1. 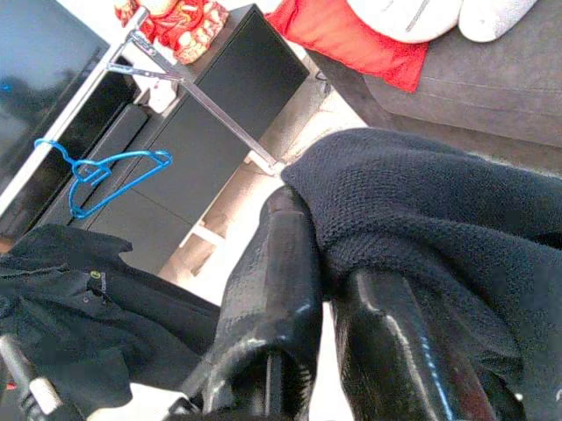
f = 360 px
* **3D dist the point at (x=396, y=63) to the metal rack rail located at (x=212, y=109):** 42.8 cm
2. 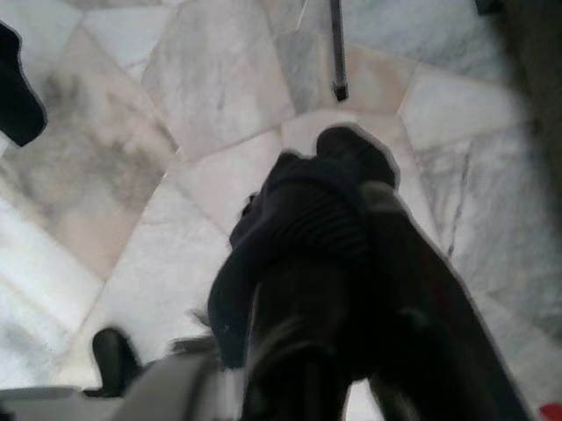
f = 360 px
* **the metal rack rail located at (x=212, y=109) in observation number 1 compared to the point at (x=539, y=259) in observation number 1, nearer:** the point at (x=539, y=259) in observation number 1
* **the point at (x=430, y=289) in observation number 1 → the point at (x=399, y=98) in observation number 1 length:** 83.6 cm
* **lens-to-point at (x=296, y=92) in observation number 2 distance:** 67.5 cm
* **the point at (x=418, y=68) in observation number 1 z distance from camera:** 70.4 cm
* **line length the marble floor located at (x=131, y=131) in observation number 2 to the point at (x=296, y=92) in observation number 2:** 32.1 cm
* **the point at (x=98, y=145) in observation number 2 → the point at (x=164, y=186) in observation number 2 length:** 14.9 cm
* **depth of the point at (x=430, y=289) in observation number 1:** 6.4 cm
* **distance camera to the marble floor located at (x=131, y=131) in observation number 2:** 67.2 cm
